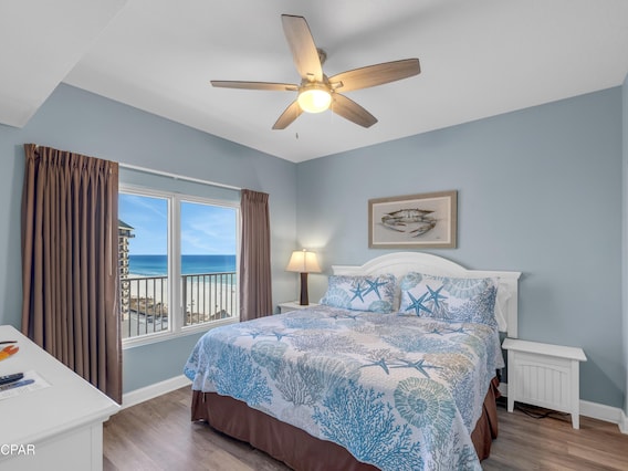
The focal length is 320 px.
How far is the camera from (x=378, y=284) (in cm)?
333

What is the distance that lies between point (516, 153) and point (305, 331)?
2.60 meters

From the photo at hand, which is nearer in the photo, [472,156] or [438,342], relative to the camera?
[438,342]

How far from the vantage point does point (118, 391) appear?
267cm

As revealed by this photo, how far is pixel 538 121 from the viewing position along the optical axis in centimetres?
296

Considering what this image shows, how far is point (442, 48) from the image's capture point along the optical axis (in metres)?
2.11

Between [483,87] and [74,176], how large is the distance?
3.37m

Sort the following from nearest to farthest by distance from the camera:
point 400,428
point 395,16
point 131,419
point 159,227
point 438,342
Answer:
point 400,428, point 395,16, point 438,342, point 131,419, point 159,227

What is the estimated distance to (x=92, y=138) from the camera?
2.67m

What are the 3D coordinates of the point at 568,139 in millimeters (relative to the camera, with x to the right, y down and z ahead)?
(2253, -847, 2831)

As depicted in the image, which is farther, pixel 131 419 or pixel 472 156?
pixel 472 156

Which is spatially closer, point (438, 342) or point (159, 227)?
point (438, 342)

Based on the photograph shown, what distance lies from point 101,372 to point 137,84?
2.34 metres

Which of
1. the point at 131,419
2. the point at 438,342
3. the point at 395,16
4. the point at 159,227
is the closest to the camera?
the point at 395,16

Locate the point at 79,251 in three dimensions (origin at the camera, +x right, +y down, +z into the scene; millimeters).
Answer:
(-1858, 125, 2497)

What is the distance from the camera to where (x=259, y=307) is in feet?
13.2

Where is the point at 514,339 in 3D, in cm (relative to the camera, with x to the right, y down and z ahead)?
(186, 97, 297)

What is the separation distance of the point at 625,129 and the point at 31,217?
4.55 metres

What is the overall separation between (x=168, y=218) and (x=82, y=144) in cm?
99

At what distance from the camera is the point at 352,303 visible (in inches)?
131

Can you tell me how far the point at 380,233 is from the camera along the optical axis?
3.91 m

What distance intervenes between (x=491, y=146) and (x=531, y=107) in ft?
1.47

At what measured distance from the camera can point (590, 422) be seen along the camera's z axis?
8.51 feet
